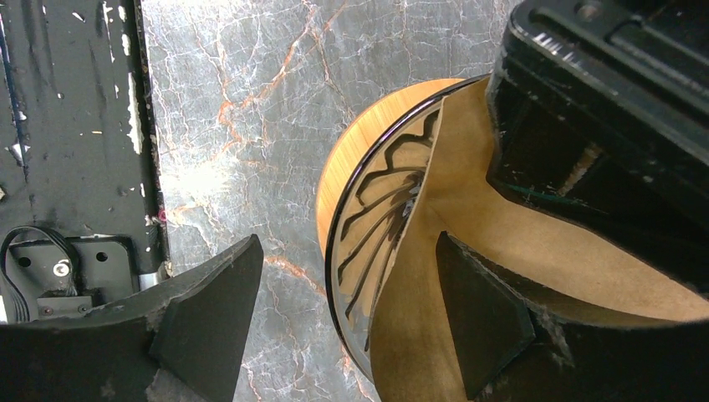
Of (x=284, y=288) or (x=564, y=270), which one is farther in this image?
(x=284, y=288)

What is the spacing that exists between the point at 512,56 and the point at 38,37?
0.813 feet

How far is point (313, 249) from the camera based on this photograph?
255 millimetres

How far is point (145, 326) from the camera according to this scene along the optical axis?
66mm

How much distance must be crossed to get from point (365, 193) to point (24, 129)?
0.667ft

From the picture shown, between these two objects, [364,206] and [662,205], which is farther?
[364,206]

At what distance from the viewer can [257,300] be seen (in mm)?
254

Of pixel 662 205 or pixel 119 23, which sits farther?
pixel 119 23

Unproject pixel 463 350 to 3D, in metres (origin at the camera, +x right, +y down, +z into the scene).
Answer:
(0.036, 0.048, 0.116)

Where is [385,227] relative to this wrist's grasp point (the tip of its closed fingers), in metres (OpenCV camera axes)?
(0.015, -0.006, 0.000)

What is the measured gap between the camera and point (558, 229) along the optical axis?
13.9cm

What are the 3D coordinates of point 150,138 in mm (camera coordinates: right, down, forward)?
(-123, -39, 219)

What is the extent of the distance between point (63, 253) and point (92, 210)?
0.03m

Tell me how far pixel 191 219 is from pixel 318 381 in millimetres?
156

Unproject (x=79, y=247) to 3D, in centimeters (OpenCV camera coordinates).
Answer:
(-16.7, 2.8, 21.8)

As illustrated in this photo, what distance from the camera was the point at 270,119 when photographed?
9.09 inches

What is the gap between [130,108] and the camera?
0.21 m

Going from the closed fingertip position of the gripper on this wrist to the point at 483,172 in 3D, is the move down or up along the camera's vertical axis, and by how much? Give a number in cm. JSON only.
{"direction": "up", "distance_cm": 2.7}

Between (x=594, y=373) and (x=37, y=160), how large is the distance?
0.27m

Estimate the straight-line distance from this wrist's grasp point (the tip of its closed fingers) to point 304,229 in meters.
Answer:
0.11

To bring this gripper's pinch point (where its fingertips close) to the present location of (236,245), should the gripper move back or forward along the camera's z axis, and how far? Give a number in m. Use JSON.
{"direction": "back", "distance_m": 0.021}

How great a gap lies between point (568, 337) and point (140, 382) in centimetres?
7.5

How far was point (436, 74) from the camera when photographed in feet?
0.81

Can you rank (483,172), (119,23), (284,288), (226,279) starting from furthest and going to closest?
1. (284,288)
2. (119,23)
3. (483,172)
4. (226,279)

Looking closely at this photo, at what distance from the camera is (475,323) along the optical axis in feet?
0.34

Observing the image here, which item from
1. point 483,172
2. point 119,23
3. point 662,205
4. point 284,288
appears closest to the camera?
point 662,205

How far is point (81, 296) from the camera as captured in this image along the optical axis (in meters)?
0.22
